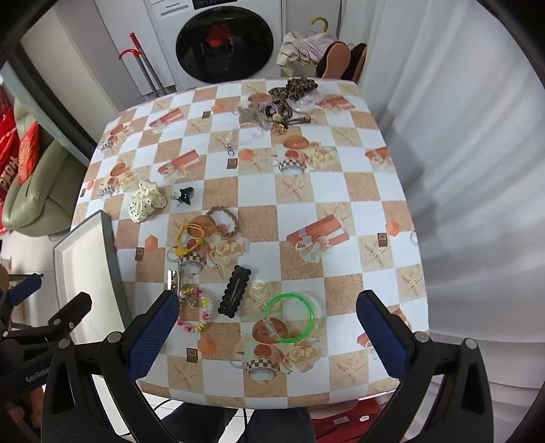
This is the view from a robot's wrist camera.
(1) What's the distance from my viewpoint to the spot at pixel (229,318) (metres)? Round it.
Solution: The estimated depth of the spot at pixel (229,318) from the camera is 0.30m.
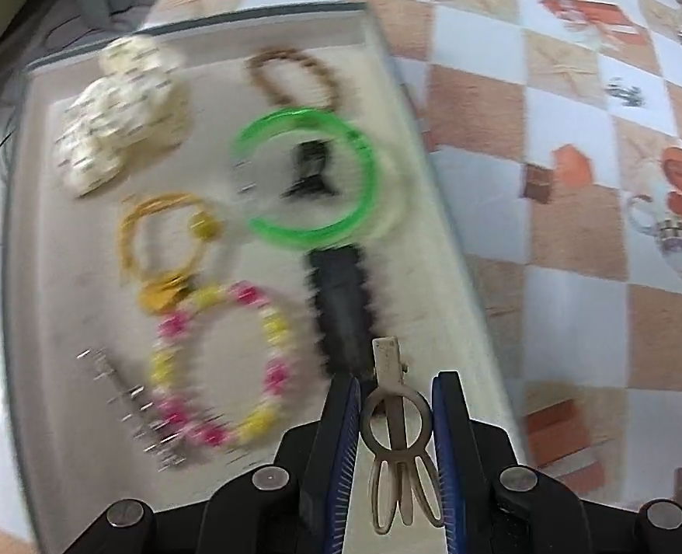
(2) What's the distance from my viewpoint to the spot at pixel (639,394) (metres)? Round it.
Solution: The estimated depth of the spot at pixel (639,394) from the camera is 0.23m.
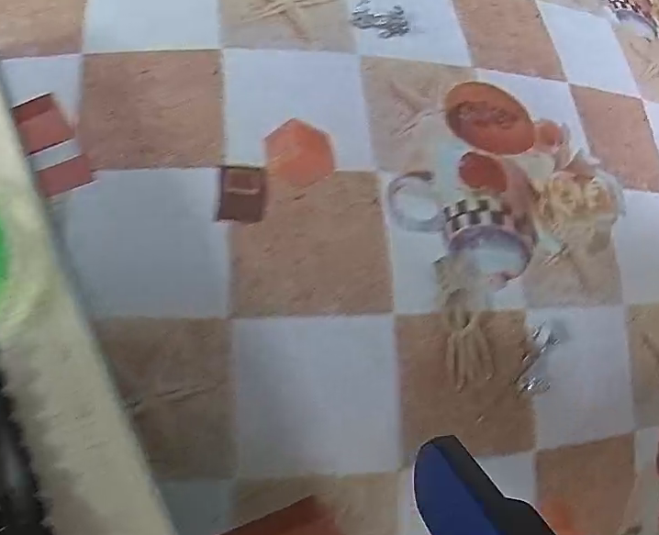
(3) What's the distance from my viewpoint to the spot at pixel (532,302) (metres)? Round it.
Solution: The estimated depth of the spot at pixel (532,302) from the camera is 0.25m.
